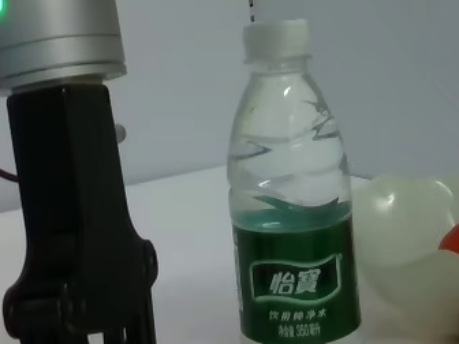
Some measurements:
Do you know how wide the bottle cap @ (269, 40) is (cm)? 1.7 cm wide.
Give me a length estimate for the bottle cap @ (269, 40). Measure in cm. Best guess, 3.0 cm.
